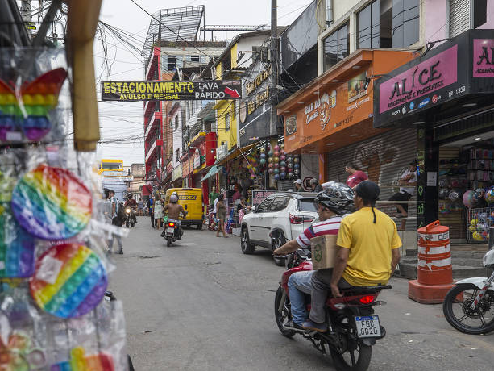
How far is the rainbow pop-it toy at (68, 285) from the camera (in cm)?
199.7
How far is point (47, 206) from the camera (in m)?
1.964
